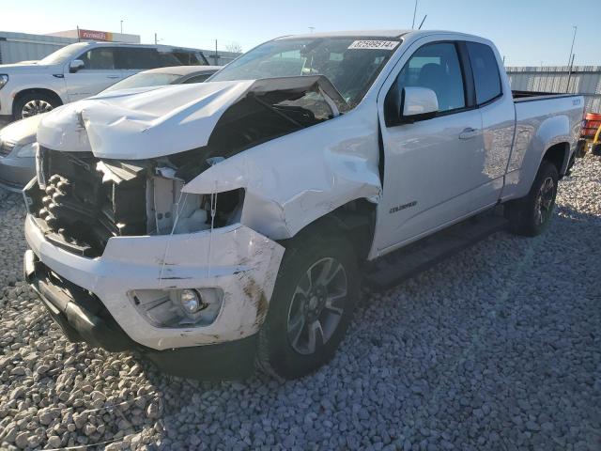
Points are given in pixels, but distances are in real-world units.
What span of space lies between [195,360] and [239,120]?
4.24ft

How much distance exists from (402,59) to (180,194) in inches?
72.9

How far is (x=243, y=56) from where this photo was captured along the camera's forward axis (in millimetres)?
4246

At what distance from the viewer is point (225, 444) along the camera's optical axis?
92.2 inches

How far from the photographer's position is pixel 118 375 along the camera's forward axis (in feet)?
9.16

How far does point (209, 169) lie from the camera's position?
2162 mm

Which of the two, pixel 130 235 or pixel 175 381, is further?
pixel 175 381

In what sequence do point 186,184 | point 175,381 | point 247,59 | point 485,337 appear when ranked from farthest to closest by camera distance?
point 247,59 > point 485,337 > point 175,381 > point 186,184

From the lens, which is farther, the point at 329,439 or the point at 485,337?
the point at 485,337

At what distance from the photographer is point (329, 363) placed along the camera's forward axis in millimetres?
2977

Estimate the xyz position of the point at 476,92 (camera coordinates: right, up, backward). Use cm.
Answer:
(146, 110, -405)

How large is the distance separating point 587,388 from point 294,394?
5.75ft

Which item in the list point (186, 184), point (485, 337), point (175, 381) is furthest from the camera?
point (485, 337)

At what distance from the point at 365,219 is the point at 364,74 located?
3.20 ft

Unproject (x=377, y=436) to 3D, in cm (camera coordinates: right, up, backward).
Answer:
(39, -106, -247)

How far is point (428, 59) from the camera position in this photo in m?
3.58

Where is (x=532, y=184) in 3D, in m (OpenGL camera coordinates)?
(2.48, 0.44, -5.22)

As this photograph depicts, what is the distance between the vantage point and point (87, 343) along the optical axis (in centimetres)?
242

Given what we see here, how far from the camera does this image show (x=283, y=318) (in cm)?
249

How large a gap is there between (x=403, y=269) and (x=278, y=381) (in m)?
1.26

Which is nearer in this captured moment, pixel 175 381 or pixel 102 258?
pixel 102 258

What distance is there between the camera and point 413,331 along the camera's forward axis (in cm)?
344

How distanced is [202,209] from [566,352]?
263cm
